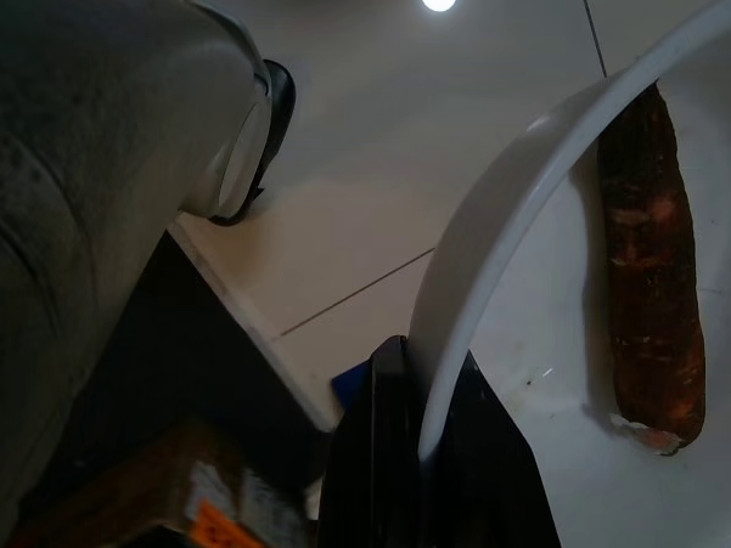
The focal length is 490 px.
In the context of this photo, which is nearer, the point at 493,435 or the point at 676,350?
the point at 493,435

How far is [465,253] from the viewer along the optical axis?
0.241ft

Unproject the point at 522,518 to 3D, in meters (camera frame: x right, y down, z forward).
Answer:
(0.019, 0.030, 0.061)

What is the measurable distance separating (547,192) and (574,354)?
0.089 meters

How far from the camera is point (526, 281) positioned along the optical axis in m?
0.118

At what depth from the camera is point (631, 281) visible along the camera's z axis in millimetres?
121

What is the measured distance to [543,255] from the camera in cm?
11.7

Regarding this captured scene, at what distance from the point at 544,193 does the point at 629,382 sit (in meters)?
0.094

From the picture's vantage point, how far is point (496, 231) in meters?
0.065

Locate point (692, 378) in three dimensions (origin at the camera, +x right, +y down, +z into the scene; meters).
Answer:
(0.085, 0.027, 0.127)

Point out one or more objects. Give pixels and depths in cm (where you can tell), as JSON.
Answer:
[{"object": "tiled floor", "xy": [383, 158]}, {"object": "carrot", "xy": [652, 267], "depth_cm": 11.7}, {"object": "white bowl", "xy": [564, 376], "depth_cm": 13.9}]

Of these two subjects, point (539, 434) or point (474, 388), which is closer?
point (474, 388)

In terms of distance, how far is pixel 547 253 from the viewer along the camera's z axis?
4.64 inches

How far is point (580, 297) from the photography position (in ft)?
0.430

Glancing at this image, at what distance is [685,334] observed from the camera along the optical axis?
123mm

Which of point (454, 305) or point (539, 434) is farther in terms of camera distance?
point (539, 434)

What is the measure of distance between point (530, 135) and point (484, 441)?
0.049m

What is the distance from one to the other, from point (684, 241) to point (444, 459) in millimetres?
85
